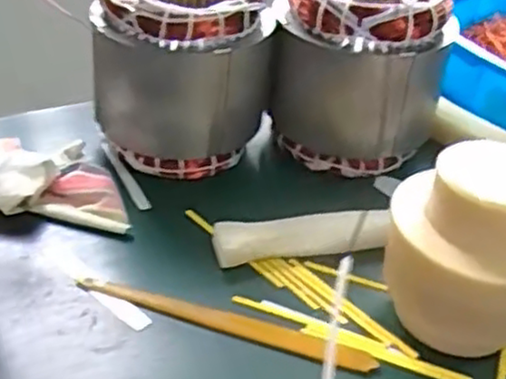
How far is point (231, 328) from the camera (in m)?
0.49
